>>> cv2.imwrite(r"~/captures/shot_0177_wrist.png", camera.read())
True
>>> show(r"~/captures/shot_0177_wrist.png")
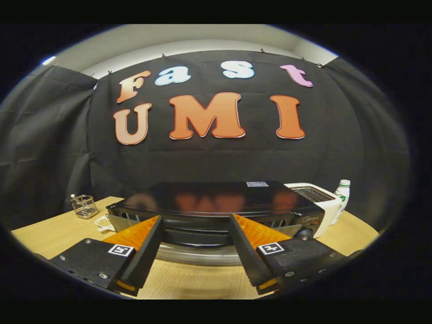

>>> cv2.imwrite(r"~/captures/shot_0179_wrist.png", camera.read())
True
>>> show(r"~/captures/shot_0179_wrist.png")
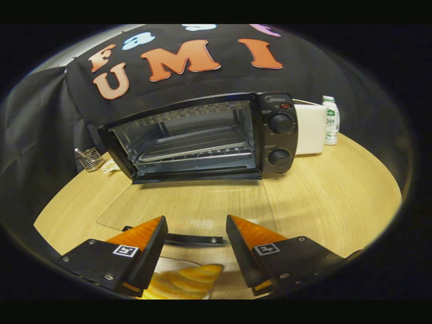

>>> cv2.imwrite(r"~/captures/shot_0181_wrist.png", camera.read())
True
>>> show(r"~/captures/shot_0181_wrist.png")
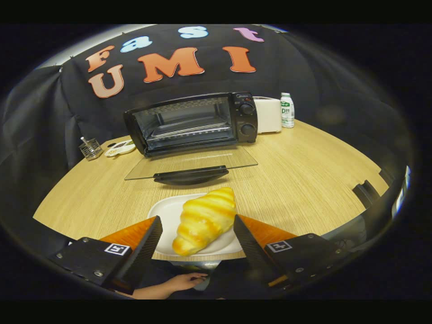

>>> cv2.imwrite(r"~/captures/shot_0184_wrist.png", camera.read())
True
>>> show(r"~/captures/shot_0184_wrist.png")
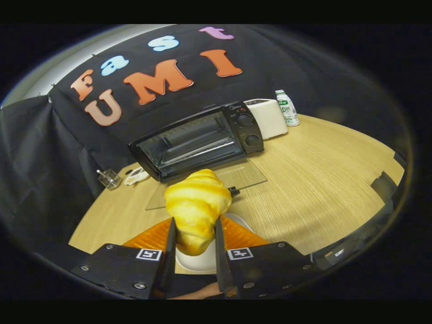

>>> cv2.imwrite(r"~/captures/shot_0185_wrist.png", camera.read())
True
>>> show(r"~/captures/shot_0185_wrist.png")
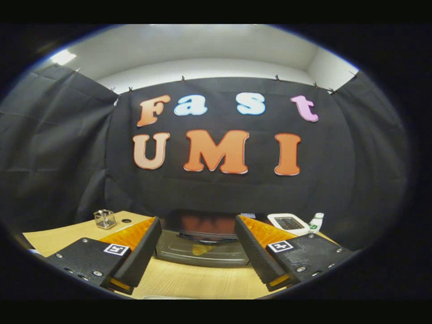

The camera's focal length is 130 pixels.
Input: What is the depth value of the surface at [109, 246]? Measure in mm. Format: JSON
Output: {"answer_mm": 44}
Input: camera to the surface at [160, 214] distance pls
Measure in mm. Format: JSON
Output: {"answer_mm": 811}
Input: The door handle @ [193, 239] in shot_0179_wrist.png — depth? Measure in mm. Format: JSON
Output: {"answer_mm": 161}
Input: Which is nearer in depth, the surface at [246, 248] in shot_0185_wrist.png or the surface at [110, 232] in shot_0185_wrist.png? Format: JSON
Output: {"answer": "surface at [246, 248] in shot_0185_wrist.png"}
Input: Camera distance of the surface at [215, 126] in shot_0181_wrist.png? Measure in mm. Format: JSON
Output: {"answer_mm": 502}
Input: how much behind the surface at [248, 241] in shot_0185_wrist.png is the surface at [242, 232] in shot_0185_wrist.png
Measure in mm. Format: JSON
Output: {"answer_mm": 21}
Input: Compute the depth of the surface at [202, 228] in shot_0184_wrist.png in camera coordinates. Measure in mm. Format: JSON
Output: {"answer_mm": 111}
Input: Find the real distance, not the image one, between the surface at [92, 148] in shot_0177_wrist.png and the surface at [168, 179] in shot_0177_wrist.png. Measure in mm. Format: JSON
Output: {"answer_mm": 651}
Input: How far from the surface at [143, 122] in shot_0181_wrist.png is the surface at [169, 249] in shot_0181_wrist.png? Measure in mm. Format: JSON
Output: {"answer_mm": 436}
